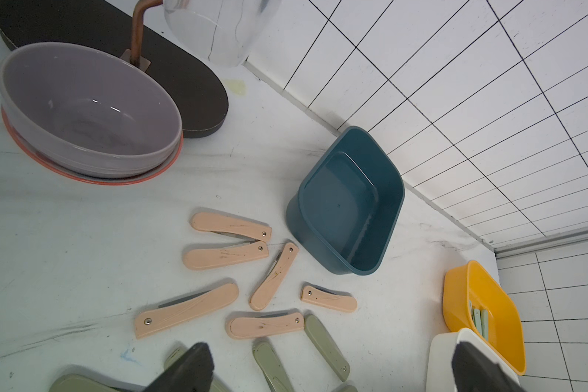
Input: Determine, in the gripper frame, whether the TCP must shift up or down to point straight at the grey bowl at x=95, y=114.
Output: up
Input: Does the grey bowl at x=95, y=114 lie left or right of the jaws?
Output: left
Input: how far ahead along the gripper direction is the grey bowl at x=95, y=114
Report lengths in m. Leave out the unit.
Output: 0.194
